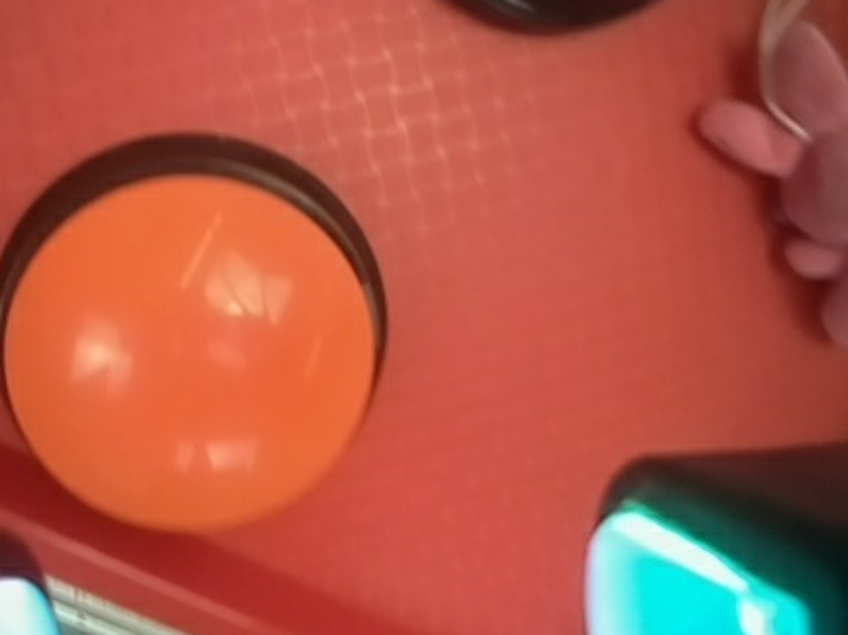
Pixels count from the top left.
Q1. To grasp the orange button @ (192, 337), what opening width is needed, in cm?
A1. 6.8 cm.

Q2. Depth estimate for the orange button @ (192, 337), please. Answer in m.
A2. 0.132 m.

